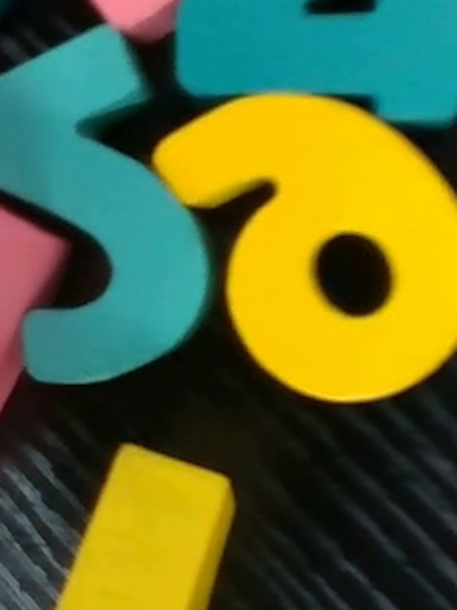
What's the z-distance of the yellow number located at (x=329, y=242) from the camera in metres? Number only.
0.143
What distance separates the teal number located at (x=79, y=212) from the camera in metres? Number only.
0.137
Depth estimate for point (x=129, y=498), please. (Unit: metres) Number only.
0.127
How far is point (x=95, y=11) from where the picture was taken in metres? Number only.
0.147
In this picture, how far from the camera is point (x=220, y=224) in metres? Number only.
0.145
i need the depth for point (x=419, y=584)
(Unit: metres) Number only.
0.143
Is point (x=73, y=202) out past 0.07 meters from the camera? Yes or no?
yes
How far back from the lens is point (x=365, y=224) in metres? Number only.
0.135
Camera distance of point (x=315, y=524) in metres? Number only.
0.144
